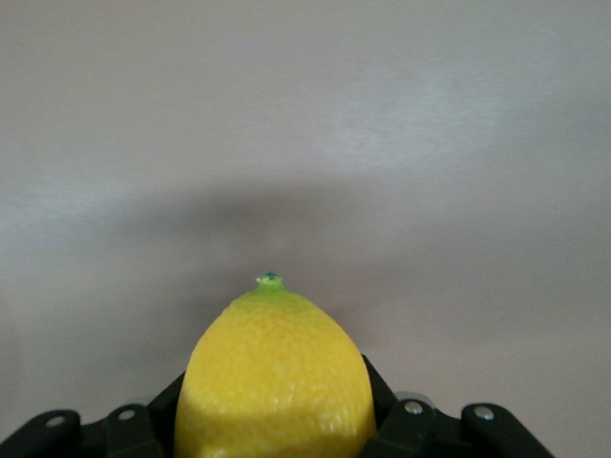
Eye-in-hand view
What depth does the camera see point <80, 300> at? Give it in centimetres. 24.9
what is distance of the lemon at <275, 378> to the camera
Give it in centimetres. 9.8
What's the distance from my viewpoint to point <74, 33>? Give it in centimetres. 22.0
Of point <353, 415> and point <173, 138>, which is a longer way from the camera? point <173, 138>
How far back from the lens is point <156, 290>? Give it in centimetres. 24.5
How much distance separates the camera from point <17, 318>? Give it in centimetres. 25.3
